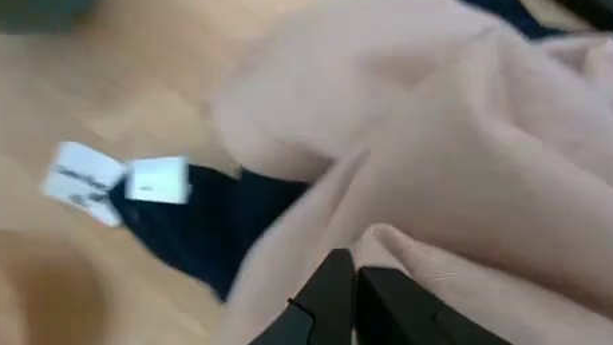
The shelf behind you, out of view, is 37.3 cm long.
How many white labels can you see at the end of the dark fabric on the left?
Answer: You can see two white labels there.
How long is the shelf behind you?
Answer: 37.3 cm
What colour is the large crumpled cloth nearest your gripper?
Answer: The large crumpled cloth is pale pink.
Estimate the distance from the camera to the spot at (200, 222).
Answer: Approximately 0.213 metres.
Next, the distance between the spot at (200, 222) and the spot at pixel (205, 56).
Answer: Approximately 0.097 metres.
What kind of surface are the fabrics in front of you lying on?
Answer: A light, wood-coloured surface
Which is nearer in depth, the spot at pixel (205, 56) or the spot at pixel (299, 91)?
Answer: The spot at pixel (299, 91).
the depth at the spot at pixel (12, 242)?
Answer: Approximately 0.211 metres.
